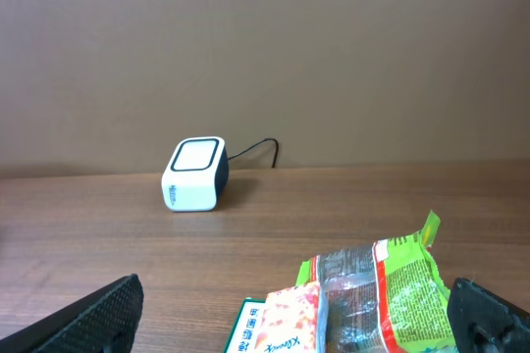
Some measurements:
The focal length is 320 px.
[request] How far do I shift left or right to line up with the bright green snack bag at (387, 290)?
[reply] About 2.9 in to the right.
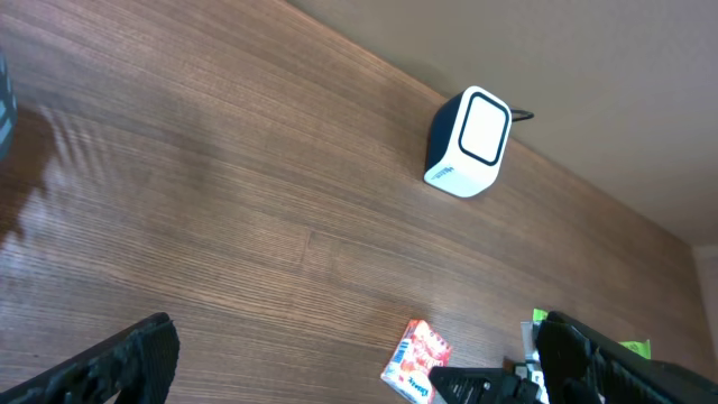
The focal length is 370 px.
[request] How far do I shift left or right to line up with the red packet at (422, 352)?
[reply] About 2.7 in to the right.
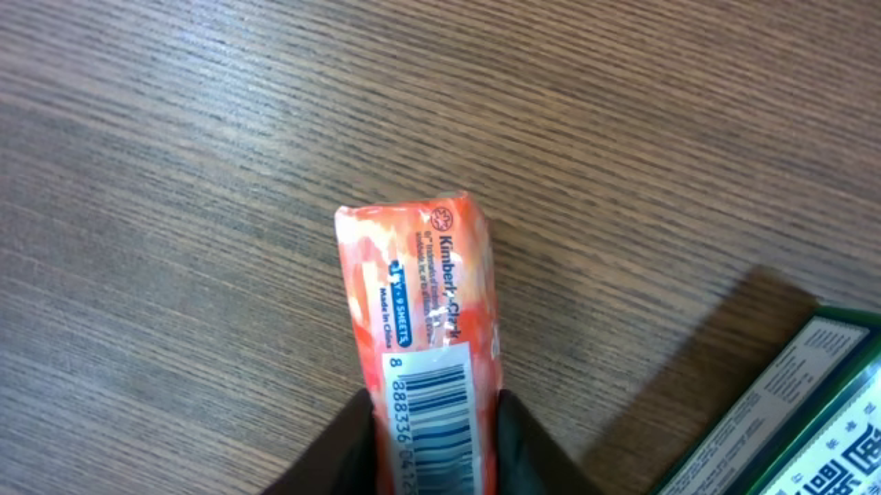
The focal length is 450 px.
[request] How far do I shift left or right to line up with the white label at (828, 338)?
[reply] About 3.9 in to the right.
